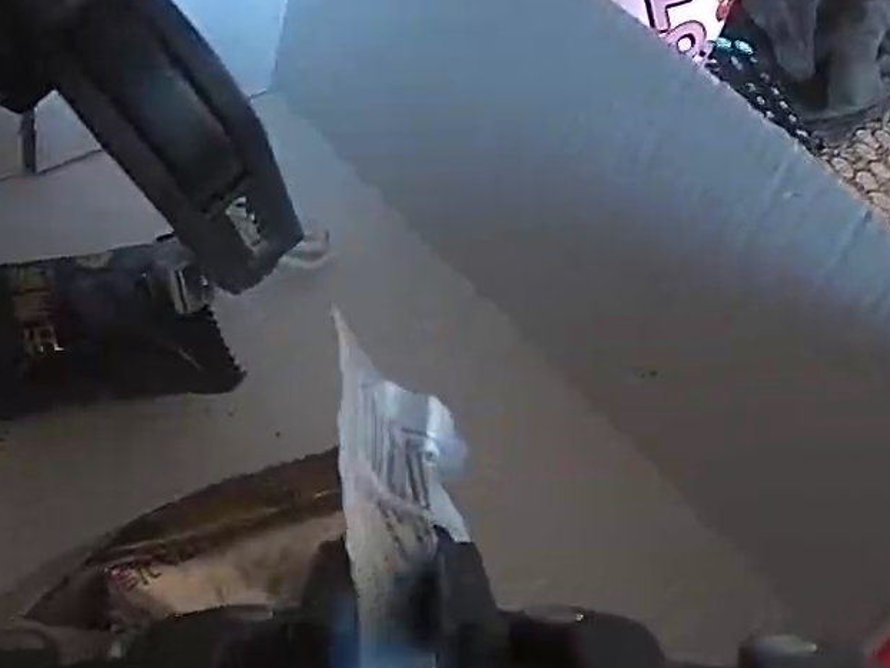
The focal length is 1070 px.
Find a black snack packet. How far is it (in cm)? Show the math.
Pixel: (72, 329)
Opposite edges: (79, 257), (107, 399)
Apparent size = sqrt((107 - 79)^2 + (399 - 257)^2) = 145 px
Actual size: about 3.8 cm
Depth = focal length * actual size / apparent size = 1070 * 3.8 / 145 = 28.0 cm
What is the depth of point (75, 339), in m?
0.259
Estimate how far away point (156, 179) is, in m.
0.149
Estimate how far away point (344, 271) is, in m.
0.332
